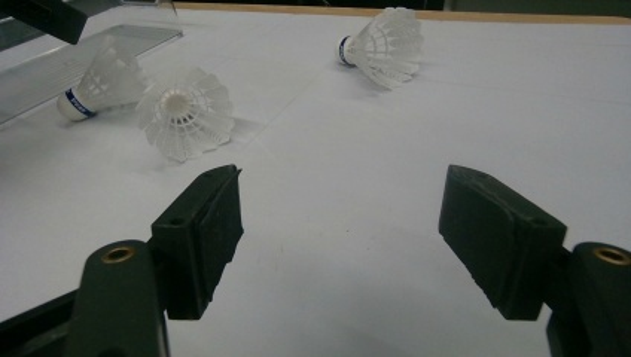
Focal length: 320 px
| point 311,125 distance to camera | 10 in |
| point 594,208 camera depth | 7 in |
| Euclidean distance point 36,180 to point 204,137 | 5 in |
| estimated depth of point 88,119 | 12 in |
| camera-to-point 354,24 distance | 16 in |
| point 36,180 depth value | 9 in |
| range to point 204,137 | 9 in |
